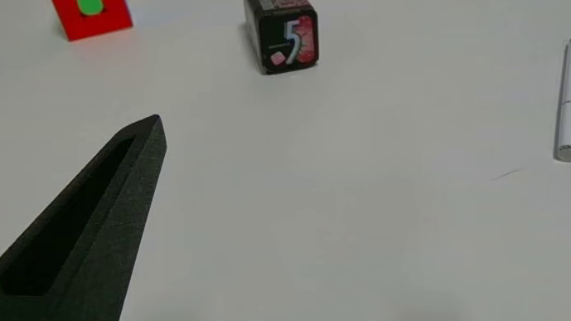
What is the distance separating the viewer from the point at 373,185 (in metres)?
0.321

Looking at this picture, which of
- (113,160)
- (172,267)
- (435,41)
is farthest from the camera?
(435,41)

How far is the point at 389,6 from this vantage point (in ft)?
1.683

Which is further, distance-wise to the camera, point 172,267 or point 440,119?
point 440,119

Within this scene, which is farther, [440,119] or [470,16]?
[470,16]

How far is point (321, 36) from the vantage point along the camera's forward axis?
476 mm

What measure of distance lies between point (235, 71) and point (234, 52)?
0.110 feet

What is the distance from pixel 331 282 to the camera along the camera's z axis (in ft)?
0.879

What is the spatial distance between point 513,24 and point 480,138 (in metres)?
0.177

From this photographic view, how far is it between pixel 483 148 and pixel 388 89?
9.3cm

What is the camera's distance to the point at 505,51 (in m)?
0.430

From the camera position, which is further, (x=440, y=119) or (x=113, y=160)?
(x=440, y=119)

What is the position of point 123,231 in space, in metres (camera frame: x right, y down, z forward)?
(-0.032, 0.014, 0.108)

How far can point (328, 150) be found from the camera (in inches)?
13.80

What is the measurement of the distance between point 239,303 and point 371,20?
32.0 centimetres

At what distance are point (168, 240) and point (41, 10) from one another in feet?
1.259

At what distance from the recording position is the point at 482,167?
0.323 m

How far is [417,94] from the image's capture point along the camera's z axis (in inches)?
15.44

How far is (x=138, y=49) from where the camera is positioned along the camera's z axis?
1.589 feet

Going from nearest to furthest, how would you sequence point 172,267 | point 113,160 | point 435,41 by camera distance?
point 113,160 < point 172,267 < point 435,41

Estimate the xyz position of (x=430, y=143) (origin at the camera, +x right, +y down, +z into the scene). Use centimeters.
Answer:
(9.4, -1.1, 34.5)

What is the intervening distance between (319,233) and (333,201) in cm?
2.6

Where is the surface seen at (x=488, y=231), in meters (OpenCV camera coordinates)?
(0.109, 0.038, 0.284)
